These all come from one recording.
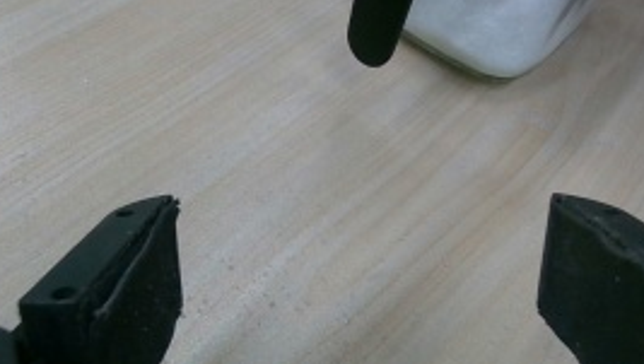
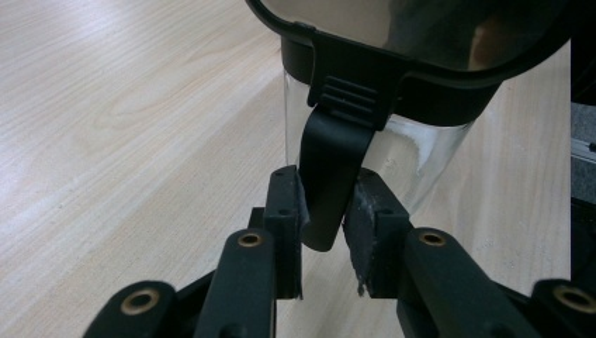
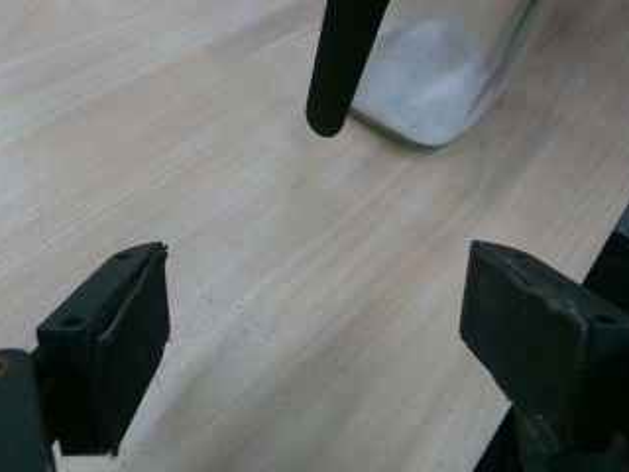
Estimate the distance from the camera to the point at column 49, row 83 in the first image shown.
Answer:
roughly 0.164 metres
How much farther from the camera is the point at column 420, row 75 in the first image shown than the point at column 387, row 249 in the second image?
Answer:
0.109 metres
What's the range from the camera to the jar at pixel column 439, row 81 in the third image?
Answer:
roughly 0.212 metres
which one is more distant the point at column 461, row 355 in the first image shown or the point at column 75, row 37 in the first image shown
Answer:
the point at column 75, row 37 in the first image shown
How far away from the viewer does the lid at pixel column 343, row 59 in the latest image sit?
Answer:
roughly 0.129 metres
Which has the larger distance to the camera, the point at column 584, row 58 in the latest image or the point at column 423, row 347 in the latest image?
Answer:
the point at column 584, row 58 in the latest image
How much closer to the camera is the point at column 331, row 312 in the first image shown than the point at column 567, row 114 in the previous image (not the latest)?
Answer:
0.074 metres
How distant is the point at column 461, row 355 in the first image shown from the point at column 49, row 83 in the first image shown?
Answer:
roughly 0.146 metres
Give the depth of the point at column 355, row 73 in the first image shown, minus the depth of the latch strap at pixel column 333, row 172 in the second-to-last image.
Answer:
0.100 metres
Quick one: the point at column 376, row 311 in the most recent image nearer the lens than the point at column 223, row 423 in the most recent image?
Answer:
no
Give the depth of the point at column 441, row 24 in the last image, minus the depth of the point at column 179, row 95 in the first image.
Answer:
0.075 metres
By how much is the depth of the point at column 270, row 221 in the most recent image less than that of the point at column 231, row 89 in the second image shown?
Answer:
0.058 metres
